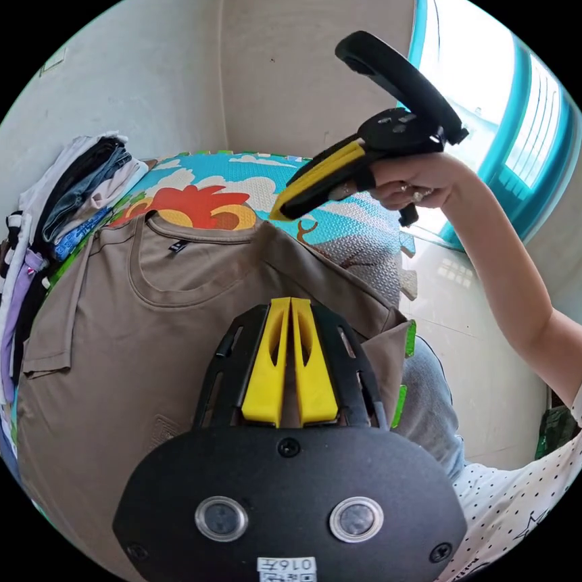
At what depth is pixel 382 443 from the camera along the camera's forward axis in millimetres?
43

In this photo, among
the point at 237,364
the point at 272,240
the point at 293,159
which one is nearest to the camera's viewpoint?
the point at 237,364

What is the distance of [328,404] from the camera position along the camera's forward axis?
62mm

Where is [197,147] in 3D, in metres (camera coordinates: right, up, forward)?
(-0.656, 1.010, 1.019)

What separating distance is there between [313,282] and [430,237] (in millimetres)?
1826

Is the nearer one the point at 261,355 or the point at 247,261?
the point at 261,355

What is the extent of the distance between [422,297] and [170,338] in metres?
1.487

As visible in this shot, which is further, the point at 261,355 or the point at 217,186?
the point at 217,186

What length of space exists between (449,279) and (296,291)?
172.2cm

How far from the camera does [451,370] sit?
93.1 centimetres

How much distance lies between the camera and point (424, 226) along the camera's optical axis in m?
1.405

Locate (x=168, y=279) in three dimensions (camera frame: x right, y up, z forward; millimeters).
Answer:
(-181, 18, 247)

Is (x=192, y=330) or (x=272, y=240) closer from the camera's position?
(x=192, y=330)

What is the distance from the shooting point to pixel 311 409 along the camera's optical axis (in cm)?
6.0

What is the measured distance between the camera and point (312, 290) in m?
0.232

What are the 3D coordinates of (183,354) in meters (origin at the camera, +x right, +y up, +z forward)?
(-0.126, -0.073, 0.194)

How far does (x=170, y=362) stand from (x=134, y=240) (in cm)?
25.4

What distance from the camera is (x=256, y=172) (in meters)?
0.408

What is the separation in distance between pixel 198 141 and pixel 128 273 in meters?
1.302

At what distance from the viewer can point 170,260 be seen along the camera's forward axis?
0.263m

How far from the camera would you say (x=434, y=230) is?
1387mm

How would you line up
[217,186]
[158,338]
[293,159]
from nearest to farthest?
[158,338] < [217,186] < [293,159]

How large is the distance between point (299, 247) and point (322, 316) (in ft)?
0.558
